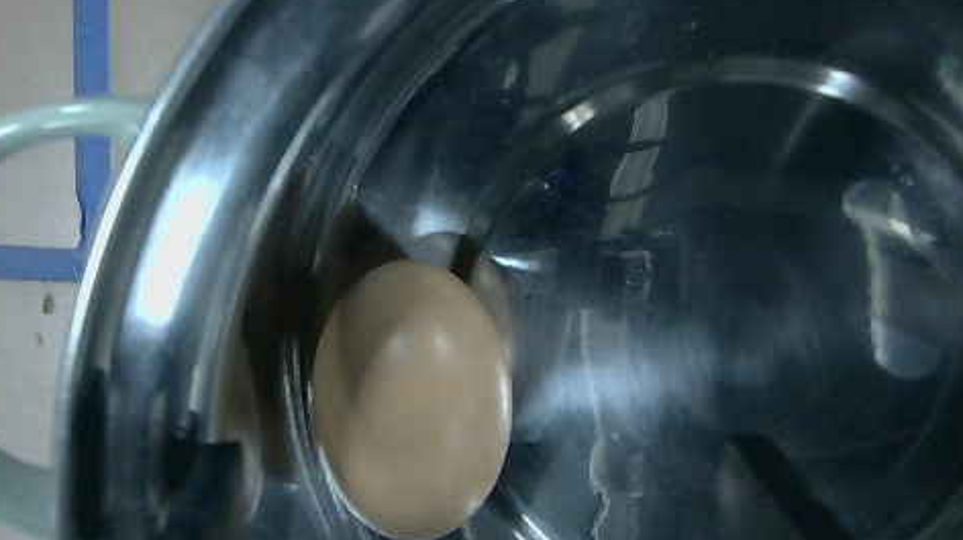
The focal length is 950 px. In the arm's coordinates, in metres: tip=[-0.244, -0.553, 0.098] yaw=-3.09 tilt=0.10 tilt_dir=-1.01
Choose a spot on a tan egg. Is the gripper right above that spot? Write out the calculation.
Tan egg: pixel (409, 371)
Going straight down, the gripper lands at: (473, 419)
Gap right in the picture ≈ -0.012 m
Gap up in the picture ≈ 0.011 m
Picture right, in the arm's axes = (cos(yaw), sin(yaw)) = (cos(-3.09), sin(-3.09)) = (-0.999, -0.052)
Picture up, in the arm's axes = (-sin(yaw), cos(yaw)) = (0.052, -0.999)
Move = gap right * picture right + gap up * picture up = -0.012 * (-0.999, -0.052) + 0.011 * (0.052, -0.999) = (0.013, -0.010) m
Target = tip + move = (-0.244, -0.553) + (0.013, -0.010) = (-0.231, -0.563) m
Length of the move = sqrt(0.013^2 + (-0.010)^2) = 0.016 m
Lined up (within 0.02 m)? 0.016 < 0.02, so yes
